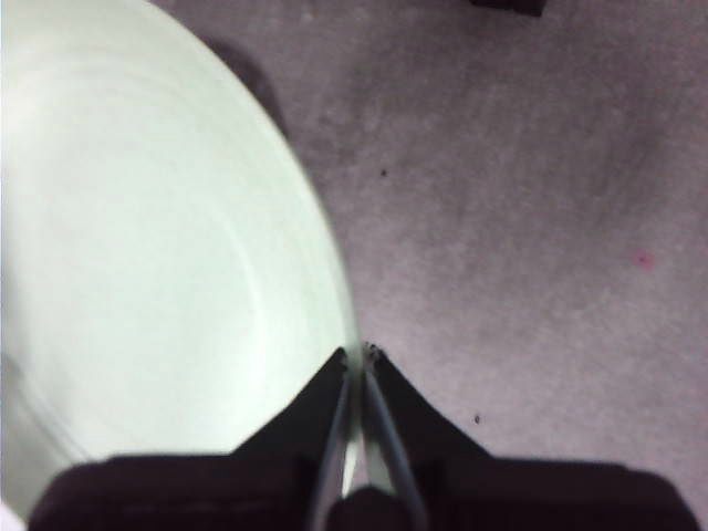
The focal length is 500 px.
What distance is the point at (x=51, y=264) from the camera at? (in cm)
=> roughly 17.7 cm
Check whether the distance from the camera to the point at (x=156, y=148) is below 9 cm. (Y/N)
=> N
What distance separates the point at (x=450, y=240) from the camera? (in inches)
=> roughly 12.4 in
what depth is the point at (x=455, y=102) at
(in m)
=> roughly 0.311 m
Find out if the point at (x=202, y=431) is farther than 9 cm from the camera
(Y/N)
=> Y
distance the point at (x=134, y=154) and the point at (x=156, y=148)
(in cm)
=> roughly 0.9 cm
